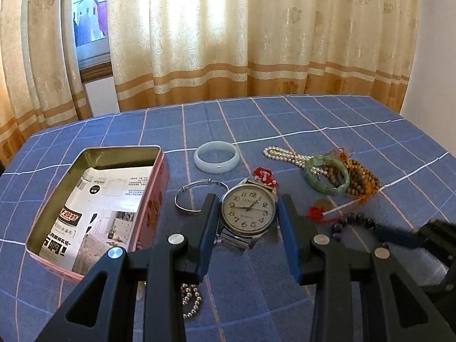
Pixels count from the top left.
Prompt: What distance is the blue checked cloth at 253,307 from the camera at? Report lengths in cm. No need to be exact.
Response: It's roughly 14cm from the lens.

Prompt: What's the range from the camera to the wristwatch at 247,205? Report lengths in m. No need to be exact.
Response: The depth is 0.12m.

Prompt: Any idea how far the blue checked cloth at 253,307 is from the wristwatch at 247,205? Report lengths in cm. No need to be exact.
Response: Just about 11cm.

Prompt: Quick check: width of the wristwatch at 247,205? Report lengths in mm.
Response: Approximately 32mm.

